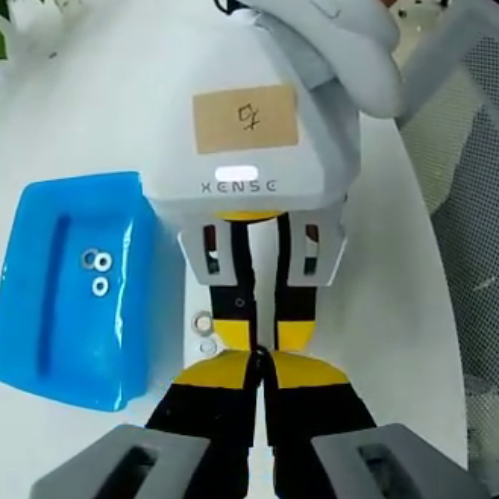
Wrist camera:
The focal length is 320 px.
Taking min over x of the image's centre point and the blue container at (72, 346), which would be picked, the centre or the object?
The object.

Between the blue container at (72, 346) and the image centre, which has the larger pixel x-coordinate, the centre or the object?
The centre.

